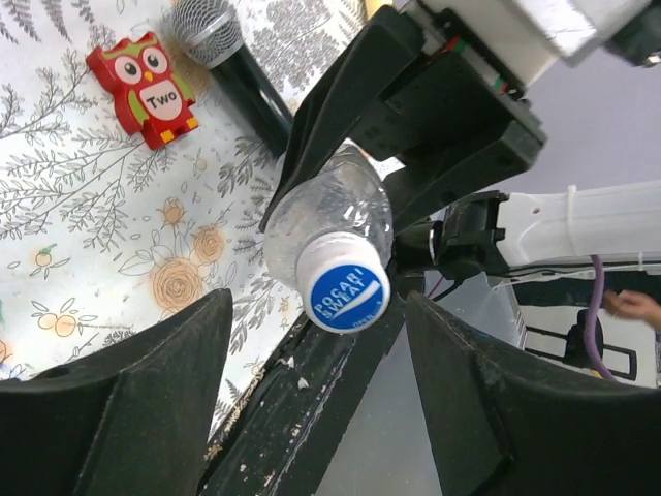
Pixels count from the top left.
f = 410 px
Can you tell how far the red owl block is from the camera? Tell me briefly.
That's 27.5 cm.
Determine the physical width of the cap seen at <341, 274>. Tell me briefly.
About 2.8 cm across.
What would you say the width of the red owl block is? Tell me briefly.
Probably around 4.7 cm.
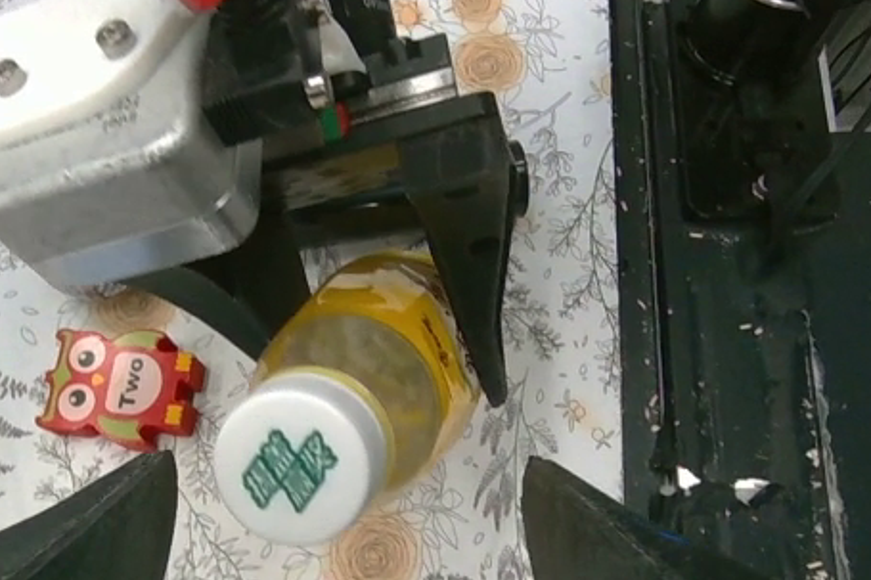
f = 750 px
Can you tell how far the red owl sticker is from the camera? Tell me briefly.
That's 34.2 cm.
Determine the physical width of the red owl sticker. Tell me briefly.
About 6.6 cm across.
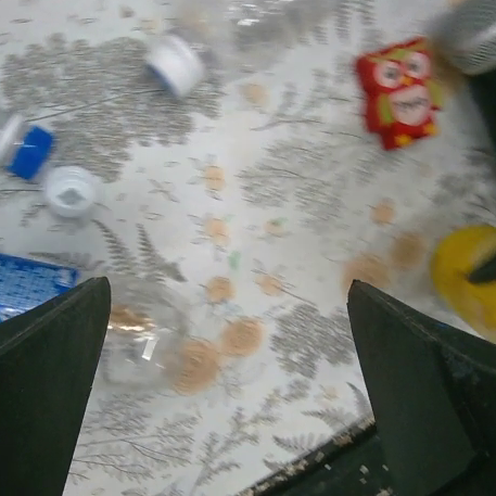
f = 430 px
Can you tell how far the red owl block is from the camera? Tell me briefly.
That's 29.2 cm.
